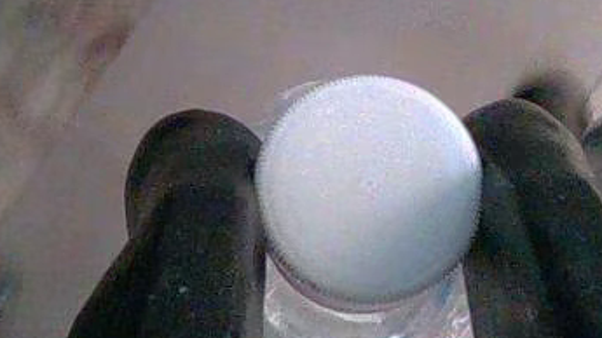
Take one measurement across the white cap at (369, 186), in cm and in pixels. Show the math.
Physical size ≈ 2.8 cm
Opposite edges: (343, 79), (398, 298)
Size in pixels = sqrt((398 - 343)^2 + (298 - 79)^2) = 226 px
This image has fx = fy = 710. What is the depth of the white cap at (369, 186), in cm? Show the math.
Distance = focal length * physical size / size in pixels = 710 * 2.8 / 226 = 8.8 cm
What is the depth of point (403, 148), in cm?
8.5
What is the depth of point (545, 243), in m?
0.07
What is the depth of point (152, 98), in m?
0.64
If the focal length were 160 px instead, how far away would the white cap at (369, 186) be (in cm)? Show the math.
Distance = focal length * physical size / size in pixels = 160 * 2.8 / 226 = 2.0 cm
